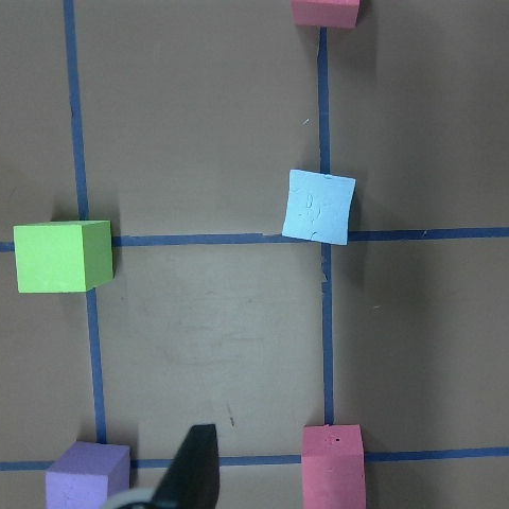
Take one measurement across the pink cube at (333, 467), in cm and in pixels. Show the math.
Physical span: about 5.8 cm
Opposite edges: (302, 467), (363, 467)
Apparent span = 363 - 302 = 61 px
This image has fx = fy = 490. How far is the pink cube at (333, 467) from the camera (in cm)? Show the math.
Depth = focal length * physical span / apparent span = 490 * 5.8 / 61 = 46.6 cm
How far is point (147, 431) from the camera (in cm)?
52.0
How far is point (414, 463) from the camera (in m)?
0.53
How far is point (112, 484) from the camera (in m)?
0.48
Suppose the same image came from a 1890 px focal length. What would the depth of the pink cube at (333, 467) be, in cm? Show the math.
Depth = focal length * physical span / apparent span = 1890 * 5.8 / 61 = 179.7 cm
